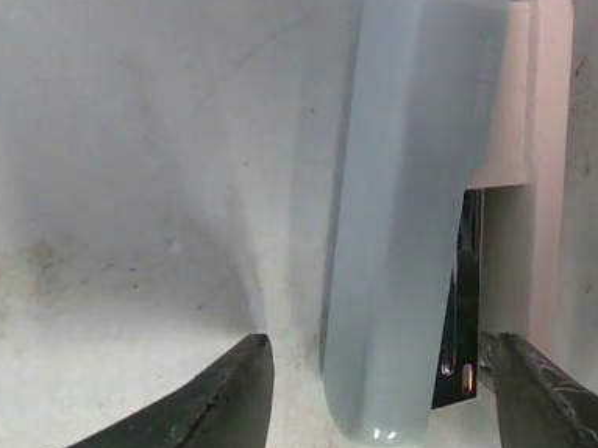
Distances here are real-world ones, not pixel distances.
Measure pixel 483,289 to pixel 583,56, straight line. No need to be exact.
about 3 inches

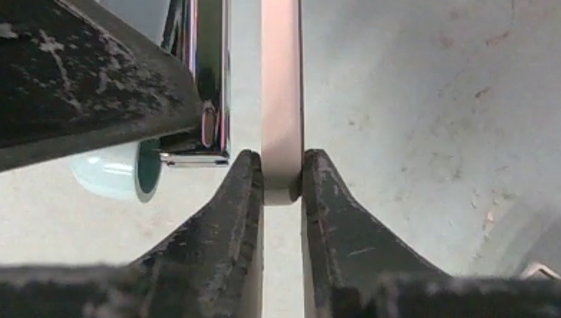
Measure pixel 538,106 to pixel 314,189, straight line. No need to be exact.
about 4 inches

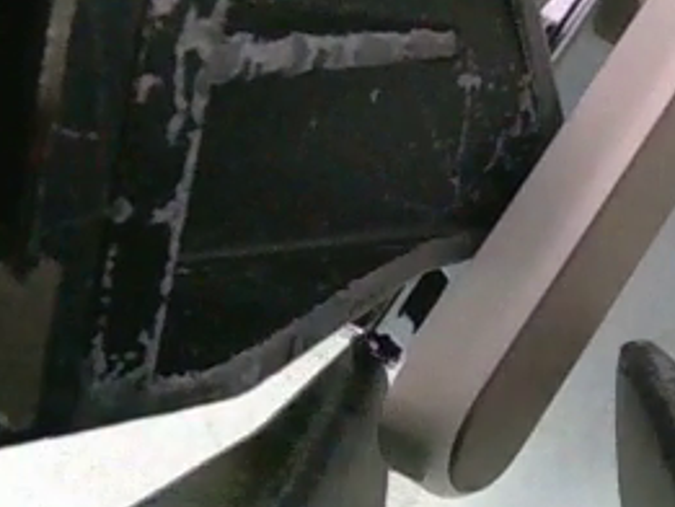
Measure pixel 210,174 to pixel 606,441, straight line. No need to be exact.
about 4 inches

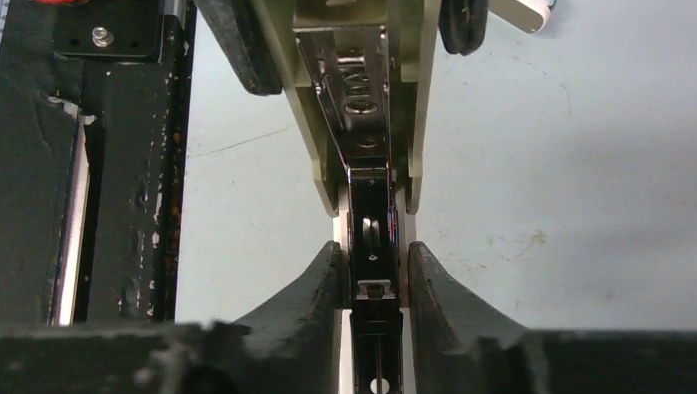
Measure pixel 298,172 to pixel 223,179, straight line. No need to be exact.
about 2 inches

